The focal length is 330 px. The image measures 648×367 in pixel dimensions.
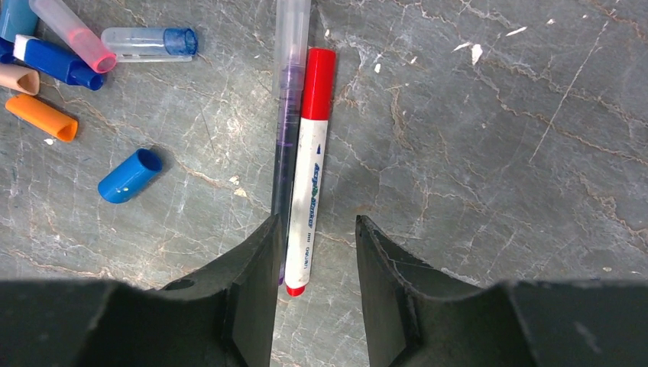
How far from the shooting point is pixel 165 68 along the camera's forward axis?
160 millimetres

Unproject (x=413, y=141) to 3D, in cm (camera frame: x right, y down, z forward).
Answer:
(4.3, -2.0, 15.4)

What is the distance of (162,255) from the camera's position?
0.621 ft

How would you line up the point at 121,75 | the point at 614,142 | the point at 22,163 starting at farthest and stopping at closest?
the point at 22,163
the point at 121,75
the point at 614,142

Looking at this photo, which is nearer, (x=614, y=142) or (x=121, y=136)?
(x=614, y=142)

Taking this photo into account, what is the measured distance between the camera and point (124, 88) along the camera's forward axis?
0.544ft

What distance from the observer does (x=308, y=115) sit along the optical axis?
148mm

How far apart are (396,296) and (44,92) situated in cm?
20.5

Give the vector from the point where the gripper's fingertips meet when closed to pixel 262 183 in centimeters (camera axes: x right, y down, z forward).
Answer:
(-2.9, -1.8, 2.0)

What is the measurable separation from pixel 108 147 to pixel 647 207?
0.869 feet

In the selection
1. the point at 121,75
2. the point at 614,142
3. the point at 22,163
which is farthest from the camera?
the point at 22,163

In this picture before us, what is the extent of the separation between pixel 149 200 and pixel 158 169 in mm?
23

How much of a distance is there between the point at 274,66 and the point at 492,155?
0.108m

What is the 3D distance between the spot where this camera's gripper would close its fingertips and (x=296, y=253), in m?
0.028

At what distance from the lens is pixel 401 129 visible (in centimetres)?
15.4

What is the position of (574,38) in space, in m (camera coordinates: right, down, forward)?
(0.104, -0.060, 0.135)

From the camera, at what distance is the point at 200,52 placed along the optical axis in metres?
0.156

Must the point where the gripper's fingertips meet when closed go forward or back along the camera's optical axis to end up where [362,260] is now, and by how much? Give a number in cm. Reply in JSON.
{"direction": "back", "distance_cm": 3.2}

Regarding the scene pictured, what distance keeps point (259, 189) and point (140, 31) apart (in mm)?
90

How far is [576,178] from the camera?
149 millimetres

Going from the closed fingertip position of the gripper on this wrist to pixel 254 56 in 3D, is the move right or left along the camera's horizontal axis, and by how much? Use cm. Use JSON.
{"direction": "left", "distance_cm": 3.0}

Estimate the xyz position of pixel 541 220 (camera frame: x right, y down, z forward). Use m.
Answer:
(0.105, 0.017, 0.157)

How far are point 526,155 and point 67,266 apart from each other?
0.262 metres

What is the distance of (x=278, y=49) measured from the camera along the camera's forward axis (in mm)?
147

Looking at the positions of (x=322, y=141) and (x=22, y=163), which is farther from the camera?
(x=22, y=163)

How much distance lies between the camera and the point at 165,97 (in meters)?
0.164
